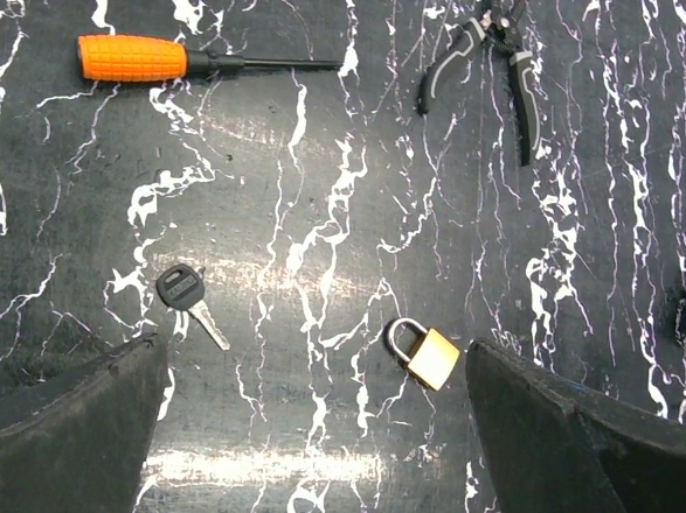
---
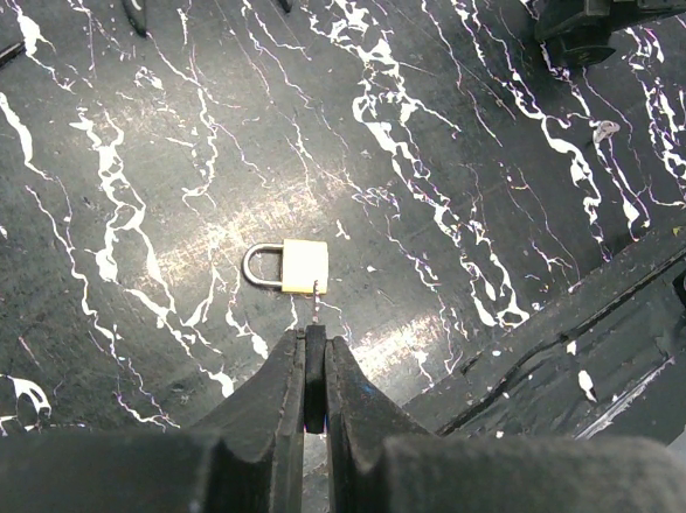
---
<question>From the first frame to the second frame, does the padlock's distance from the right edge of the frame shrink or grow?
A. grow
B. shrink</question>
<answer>A.</answer>
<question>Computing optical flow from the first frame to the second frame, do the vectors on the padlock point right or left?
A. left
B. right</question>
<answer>A.</answer>
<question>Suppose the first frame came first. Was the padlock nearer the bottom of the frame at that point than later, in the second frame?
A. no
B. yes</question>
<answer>B.</answer>
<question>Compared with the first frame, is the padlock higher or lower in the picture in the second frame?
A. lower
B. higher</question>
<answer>B.</answer>
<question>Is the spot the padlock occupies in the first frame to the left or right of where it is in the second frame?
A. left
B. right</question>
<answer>B.</answer>
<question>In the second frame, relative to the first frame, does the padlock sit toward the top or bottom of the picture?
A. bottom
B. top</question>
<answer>B.</answer>
